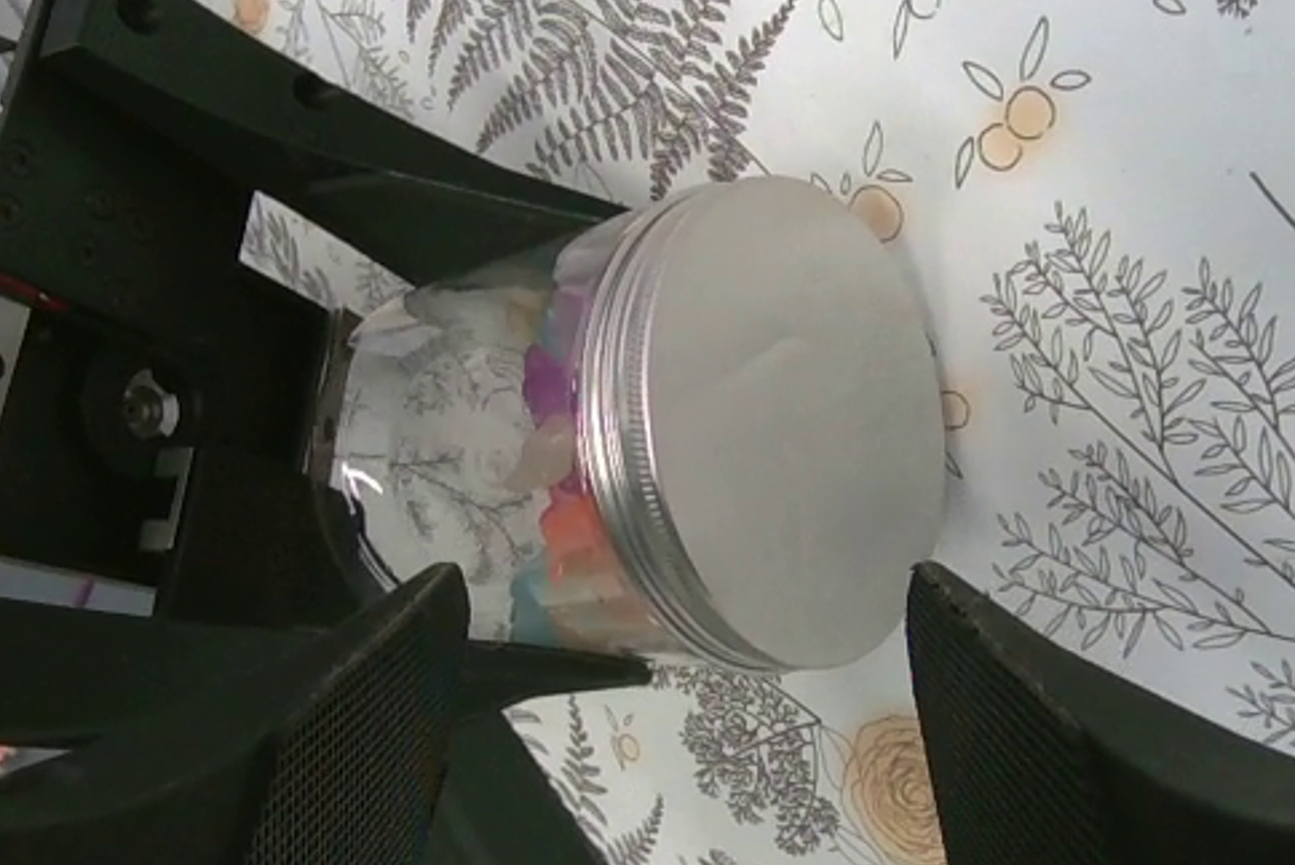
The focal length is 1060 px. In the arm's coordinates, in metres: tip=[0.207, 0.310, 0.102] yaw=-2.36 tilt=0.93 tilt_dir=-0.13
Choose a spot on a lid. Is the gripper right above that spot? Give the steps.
Lid: pixel (761, 403)
Where the gripper would land: (739, 563)
Error right in the image ≈ -0.004 m
Error up in the image ≈ 0.023 m
Image right, in the arm's axes = (cos(yaw), sin(yaw)) = (cos(-2.36), sin(-2.36)) = (-0.710, -0.704)
Image up, in the arm's axes = (-sin(yaw), cos(yaw)) = (0.704, -0.710)
Move = error right × image right + error up × image up = -0.004 × (-0.710, -0.704) + 0.023 × (0.704, -0.710) = (0.019, -0.014) m
Goal = tip + move = (0.207, 0.310) + (0.019, -0.014) = (0.226, 0.296) m
Distance to move = √(0.019² + (-0.014)²) = 0.024 m
Lined up (within 0.02 m)? 0.024 ≥ 0.02, so no
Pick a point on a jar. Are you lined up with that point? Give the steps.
Jar: pixel (659, 424)
Where the gripper would land: (739, 563)
Error right in the image ≈ -0.006 m
Error up in the image ≈ 0.023 m
Image right, in the arm's axes = (cos(yaw), sin(yaw)) = (cos(-2.36), sin(-2.36)) = (-0.710, -0.704)
Image up, in the arm's axes = (-sin(yaw), cos(yaw)) = (0.704, -0.710)
Move = error right × image right + error up × image up = -0.006 × (-0.710, -0.704) + 0.023 × (0.704, -0.710) = (0.020, -0.012) m
Goal = tip + move = (0.207, 0.310) + (0.020, -0.012) = (0.227, 0.298) m
Distance to move = √(0.020² + (-0.012)²) = 0.023 m
Lined up (within 0.02 m)? 0.023 ≥ 0.02, so no
